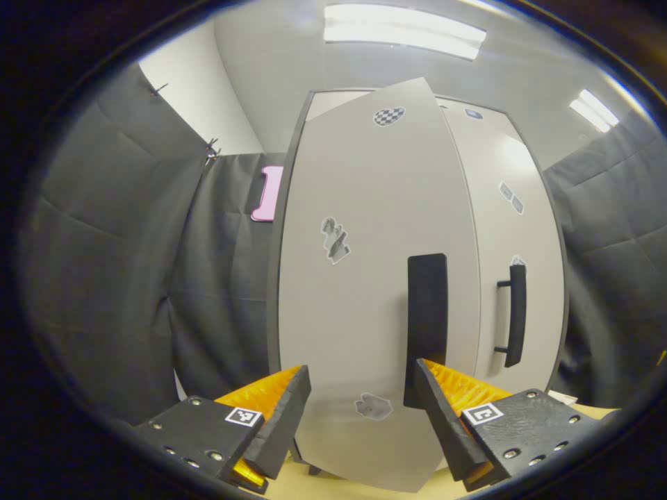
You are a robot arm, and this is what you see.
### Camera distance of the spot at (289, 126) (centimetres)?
229.1 centimetres

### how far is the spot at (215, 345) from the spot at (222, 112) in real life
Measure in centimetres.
220.9 centimetres

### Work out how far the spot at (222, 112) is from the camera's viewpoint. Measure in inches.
61.9 inches

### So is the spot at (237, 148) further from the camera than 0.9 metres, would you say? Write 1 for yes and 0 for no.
1

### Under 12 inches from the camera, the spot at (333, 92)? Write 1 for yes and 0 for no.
0

